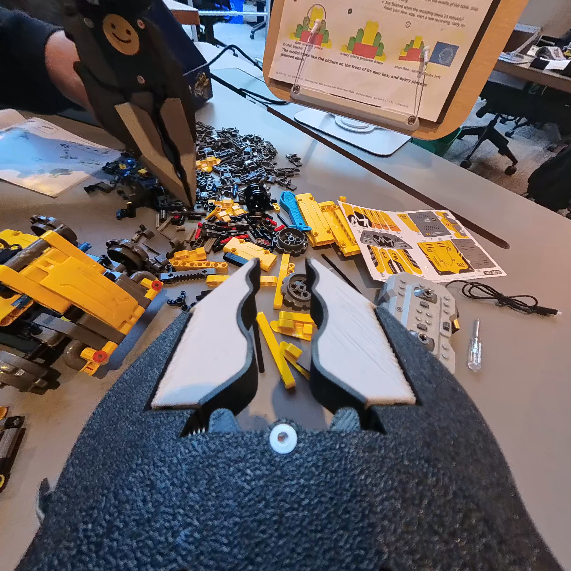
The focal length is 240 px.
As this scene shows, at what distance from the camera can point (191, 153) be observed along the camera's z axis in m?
0.259

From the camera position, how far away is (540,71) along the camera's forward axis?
978mm

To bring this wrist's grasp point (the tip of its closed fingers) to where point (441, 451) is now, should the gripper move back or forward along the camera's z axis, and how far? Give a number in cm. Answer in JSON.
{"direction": "back", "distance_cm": 9.9}

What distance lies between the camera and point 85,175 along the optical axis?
1.060ft

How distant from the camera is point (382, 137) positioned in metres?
0.492

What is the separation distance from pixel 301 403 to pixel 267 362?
0.042 metres

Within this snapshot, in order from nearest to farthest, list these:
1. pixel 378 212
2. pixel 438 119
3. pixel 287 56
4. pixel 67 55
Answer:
1. pixel 67 55
2. pixel 378 212
3. pixel 438 119
4. pixel 287 56

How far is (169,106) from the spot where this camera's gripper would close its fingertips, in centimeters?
21.7

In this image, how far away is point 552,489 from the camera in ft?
0.556

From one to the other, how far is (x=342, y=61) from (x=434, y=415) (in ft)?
1.641

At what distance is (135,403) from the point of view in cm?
6.2

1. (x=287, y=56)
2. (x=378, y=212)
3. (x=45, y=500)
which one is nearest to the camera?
(x=45, y=500)

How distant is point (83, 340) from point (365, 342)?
0.189m

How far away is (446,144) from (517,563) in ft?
7.502

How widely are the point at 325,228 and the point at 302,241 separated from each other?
0.034 m

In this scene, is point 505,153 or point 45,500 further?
point 505,153

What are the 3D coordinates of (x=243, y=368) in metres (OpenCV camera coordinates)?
(-0.012, 0.025, 0.071)

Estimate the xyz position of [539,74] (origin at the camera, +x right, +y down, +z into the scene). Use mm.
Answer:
(1032, -859, 975)

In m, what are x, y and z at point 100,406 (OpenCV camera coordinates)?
(-0.047, 0.031, 0.061)

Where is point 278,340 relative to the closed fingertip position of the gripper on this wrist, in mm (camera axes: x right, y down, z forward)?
(-6, 64, 62)

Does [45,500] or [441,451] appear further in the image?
[45,500]

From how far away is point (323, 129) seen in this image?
1.595 ft

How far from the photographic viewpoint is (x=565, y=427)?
195 millimetres

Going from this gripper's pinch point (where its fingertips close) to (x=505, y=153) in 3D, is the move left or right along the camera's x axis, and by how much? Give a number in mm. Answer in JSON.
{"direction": "right", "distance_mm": 1804}

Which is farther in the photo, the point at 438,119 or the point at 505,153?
the point at 505,153

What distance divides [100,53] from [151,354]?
0.268 metres

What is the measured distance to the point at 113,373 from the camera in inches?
7.31
